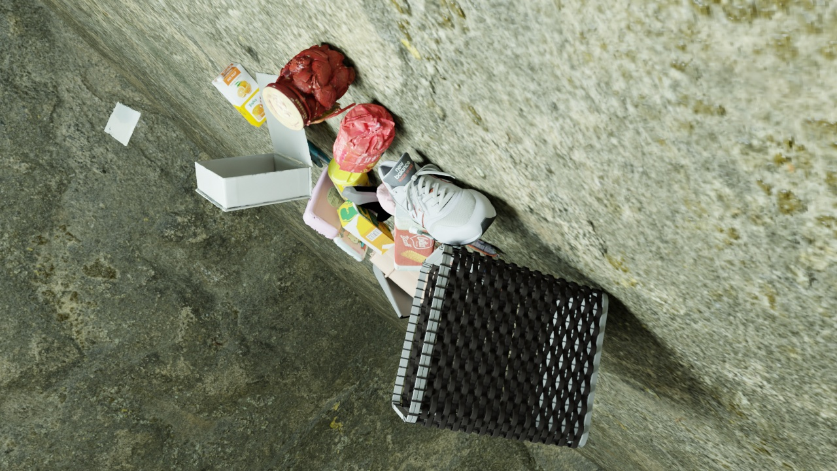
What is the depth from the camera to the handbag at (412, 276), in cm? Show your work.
Edge pixels: (432, 240), (387, 297)
Real size parallel to the image plane: about 15.2 cm
Size in pixels = sqrt((432 - 387)^2 + (297 - 240)^2) = 73 px
Focal length: about 600 px
Distance = focal length * real size / size in pixels = 600 * 15.2 / 73 = 124.9 cm
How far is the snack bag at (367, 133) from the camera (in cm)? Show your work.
Edge pixels: (364, 103), (364, 172)
Real size parallel to the image plane: about 10.3 cm
Size in pixels = 172 - 103 = 69 px
Distance = focal length * real size / size in pixels = 600 * 10.3 / 69 = 89.6 cm
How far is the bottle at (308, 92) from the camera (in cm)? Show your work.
Edge pixels: (343, 54), (277, 120)
Real size parallel to the image plane: about 12.4 cm
Size in pixels = sqrt((343 - 277)^2 + (120 - 54)^2) = 93 px
Distance = focal length * real size / size in pixels = 600 * 12.4 / 93 = 80.0 cm
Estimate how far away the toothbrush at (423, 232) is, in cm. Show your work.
Edge pixels: (410, 224), (445, 243)
Real size parallel to the image plane: about 6.7 cm
Size in pixels = sqrt((445 - 410)^2 + (243 - 224)^2) = 40 px
Distance = focal length * real size / size in pixels = 600 * 6.7 / 40 = 100.5 cm
